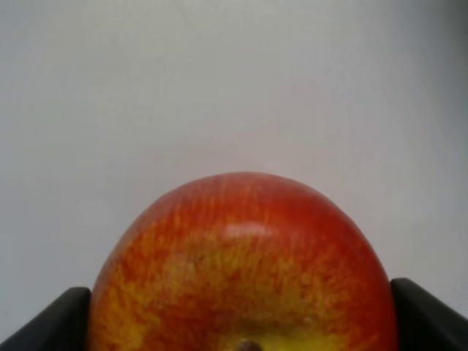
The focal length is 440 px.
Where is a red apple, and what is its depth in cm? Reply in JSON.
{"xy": [241, 257], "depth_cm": 9.3}
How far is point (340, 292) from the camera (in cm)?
9.5
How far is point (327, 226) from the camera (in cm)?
9.9
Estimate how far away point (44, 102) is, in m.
0.151
